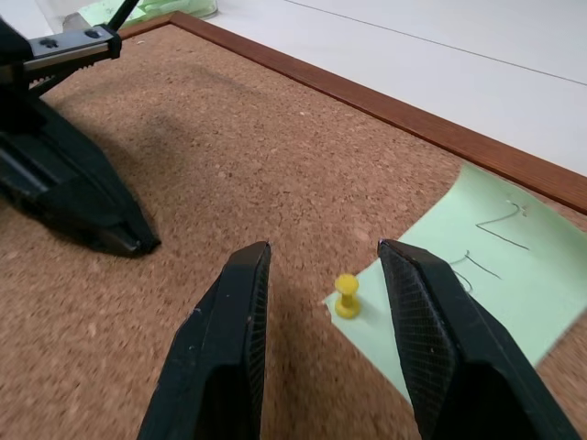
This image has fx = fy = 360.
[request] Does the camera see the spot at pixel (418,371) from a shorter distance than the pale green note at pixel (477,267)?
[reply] yes
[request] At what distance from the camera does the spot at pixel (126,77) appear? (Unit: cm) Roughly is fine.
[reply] about 23 cm
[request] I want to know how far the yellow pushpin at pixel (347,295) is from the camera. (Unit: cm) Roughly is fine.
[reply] about 10 cm
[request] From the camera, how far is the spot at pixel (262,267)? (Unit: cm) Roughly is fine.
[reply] about 9 cm
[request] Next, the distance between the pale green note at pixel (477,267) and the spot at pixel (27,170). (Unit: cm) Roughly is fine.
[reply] about 15 cm
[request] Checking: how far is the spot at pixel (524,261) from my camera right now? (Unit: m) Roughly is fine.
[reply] about 0.11 m
